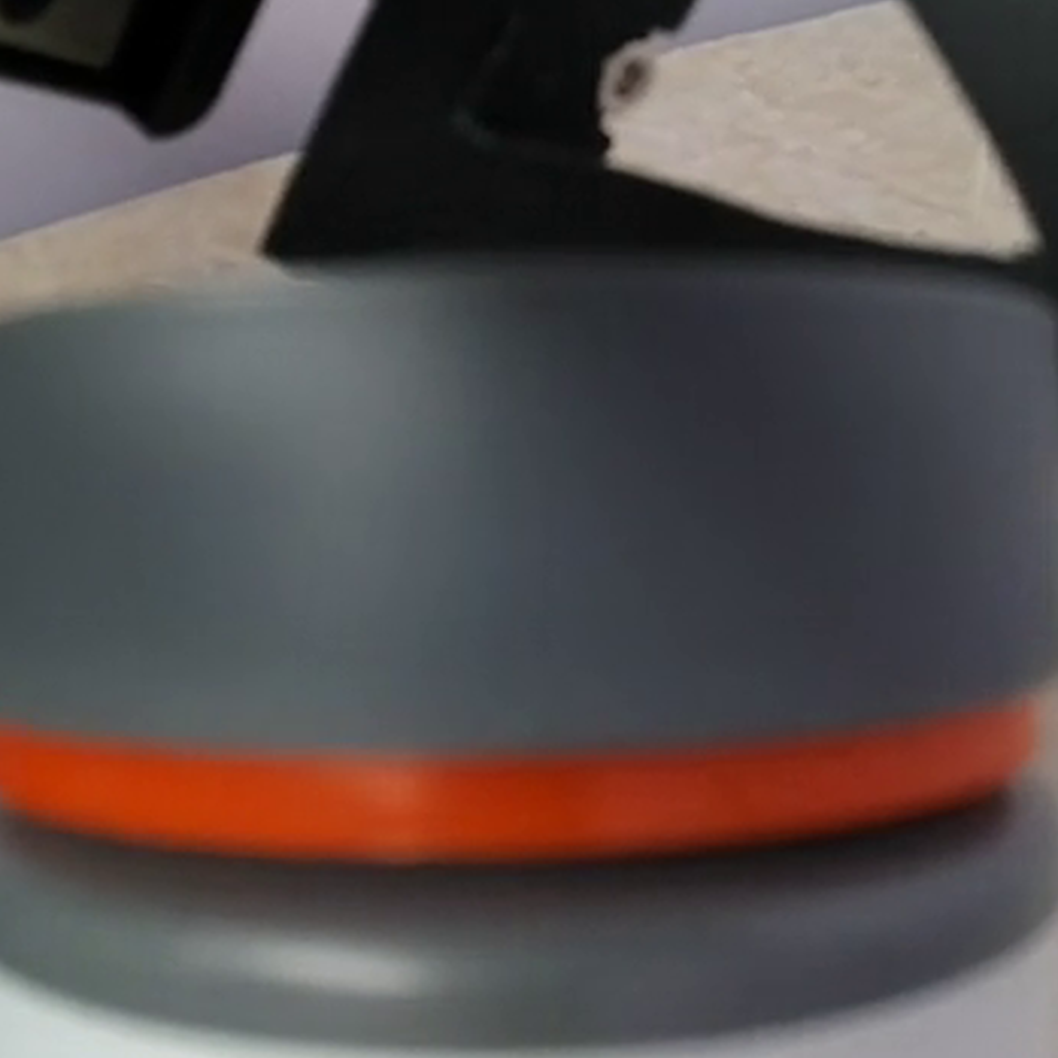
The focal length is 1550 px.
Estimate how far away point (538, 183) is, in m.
0.106
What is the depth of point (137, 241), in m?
0.630
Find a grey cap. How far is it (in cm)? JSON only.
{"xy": [595, 507], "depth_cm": 4.6}
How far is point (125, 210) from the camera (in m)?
0.653
